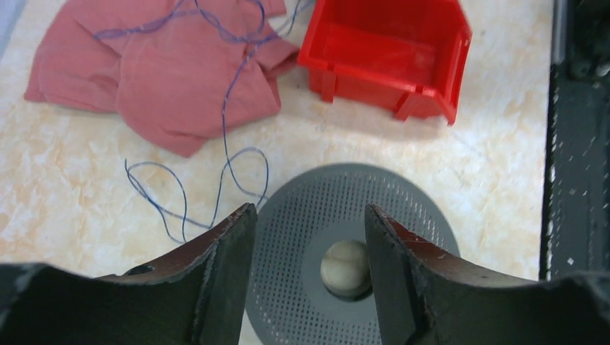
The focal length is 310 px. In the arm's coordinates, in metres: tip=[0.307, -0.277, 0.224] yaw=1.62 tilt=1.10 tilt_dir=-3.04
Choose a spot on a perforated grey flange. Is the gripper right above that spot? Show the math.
Perforated grey flange: pixel (312, 213)
Where the gripper would land: (324, 228)
Error right in the picture ~ -0.011 m
Error up in the picture ~ 0.015 m
Picture right, in the arm's axes = (cos(yaw), sin(yaw)) = (cos(1.62), sin(1.62)) = (-0.049, 0.999)
Picture up, in the arm's axes = (-sin(yaw), cos(yaw)) = (-0.999, -0.049)
Move = error right * picture right + error up * picture up = -0.011 * (-0.049, 0.999) + 0.015 * (-0.999, -0.049) = (-0.014, -0.012) m
Target = tip + move = (0.307, -0.277) + (-0.014, -0.012) = (0.293, -0.289) m
Length of the move = sqrt((-0.014)**2 + (-0.012)**2) = 0.018 m
Lined up (within 0.02 m)? 0.018 < 0.02, so yes
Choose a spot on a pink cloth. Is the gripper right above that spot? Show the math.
Pink cloth: pixel (155, 75)
Where the gripper would land: (324, 228)
Error right in the picture ~ -0.180 m
Error up in the picture ~ 0.162 m
Picture right, in the arm's axes = (cos(yaw), sin(yaw)) = (cos(1.62), sin(1.62)) = (-0.049, 0.999)
Picture up, in the arm's axes = (-sin(yaw), cos(yaw)) = (-0.999, -0.049)
Move = error right * picture right + error up * picture up = -0.180 * (-0.049, 0.999) + 0.162 * (-0.999, -0.049) = (-0.153, -0.188) m
Target = tip + move = (0.307, -0.277) + (-0.153, -0.188) = (0.154, -0.465) m
Length of the move = sqrt((-0.153)**2 + (-0.188)**2) = 0.242 m
Lined up (within 0.02 m)? 0.242 >= 0.02, so no
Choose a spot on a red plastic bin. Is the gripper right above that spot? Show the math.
Red plastic bin: pixel (384, 52)
Where the gripper would land: (324, 228)
Error right in the picture ~ 0.074 m
Error up in the picture ~ 0.226 m
Picture right, in the arm's axes = (cos(yaw), sin(yaw)) = (cos(1.62), sin(1.62)) = (-0.049, 0.999)
Picture up, in the arm's axes = (-sin(yaw), cos(yaw)) = (-0.999, -0.049)
Move = error right * picture right + error up * picture up = 0.074 * (-0.049, 0.999) + 0.226 * (-0.999, -0.049) = (-0.229, 0.063) m
Target = tip + move = (0.307, -0.277) + (-0.229, 0.063) = (0.078, -0.214) m
Length of the move = sqrt((-0.229)**2 + 0.063**2) = 0.238 m
Lined up (within 0.02 m)? 0.238 >= 0.02, so no
